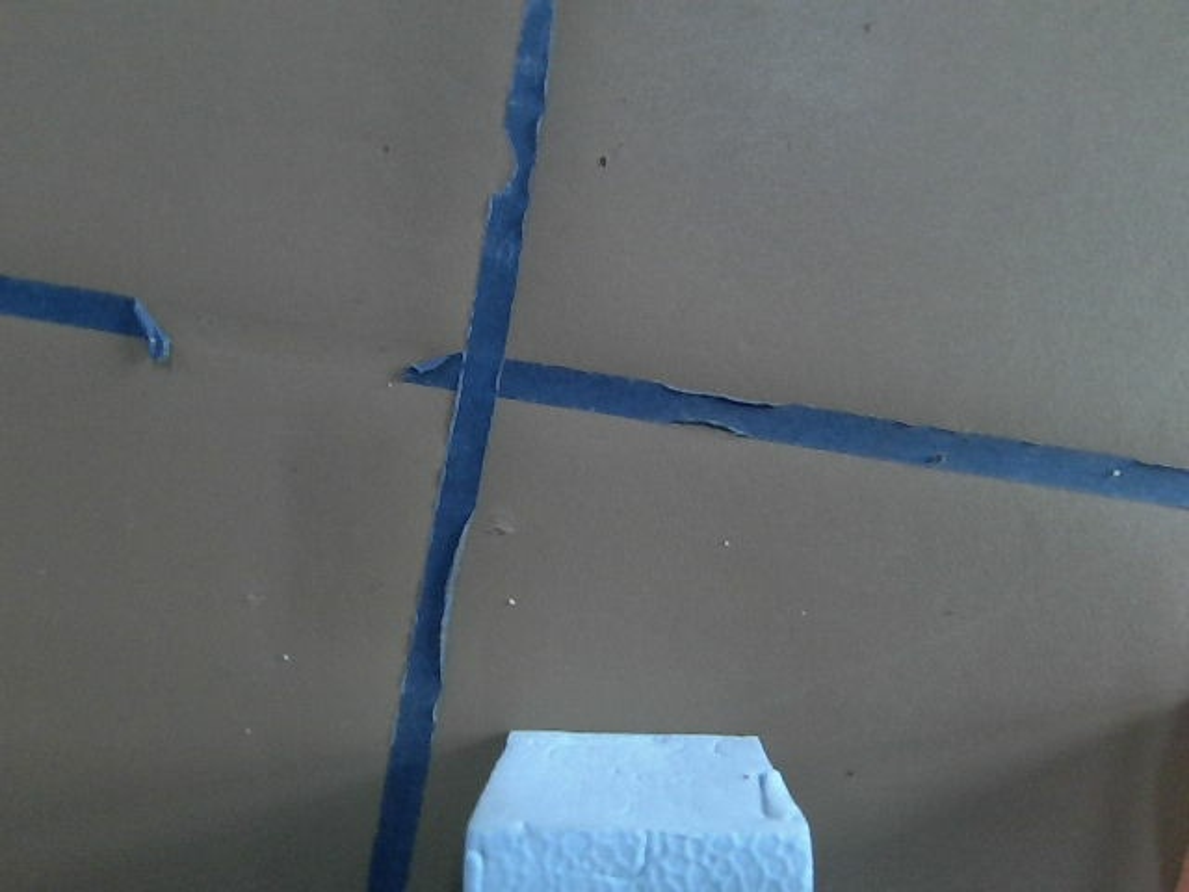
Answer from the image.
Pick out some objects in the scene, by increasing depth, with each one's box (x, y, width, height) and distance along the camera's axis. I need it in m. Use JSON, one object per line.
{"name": "white foam block", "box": [464, 732, 348, 160], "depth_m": 0.153}
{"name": "blue tape strip", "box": [405, 355, 784, 154], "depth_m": 0.206}
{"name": "blue tape strip", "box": [370, 0, 184, 892], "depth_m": 0.212}
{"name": "blue tape strip", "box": [0, 275, 171, 87], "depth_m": 0.218}

